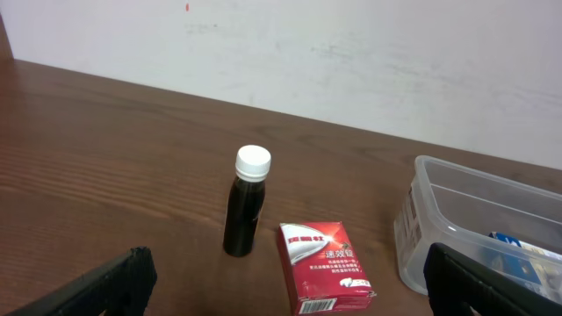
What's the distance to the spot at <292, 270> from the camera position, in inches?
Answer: 9.8
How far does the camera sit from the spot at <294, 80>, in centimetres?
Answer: 56.8
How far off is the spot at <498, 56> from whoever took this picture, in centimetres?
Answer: 51.3
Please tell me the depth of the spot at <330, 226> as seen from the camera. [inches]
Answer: 11.9
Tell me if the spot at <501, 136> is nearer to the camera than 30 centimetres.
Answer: No.
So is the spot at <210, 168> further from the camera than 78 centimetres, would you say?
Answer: No.
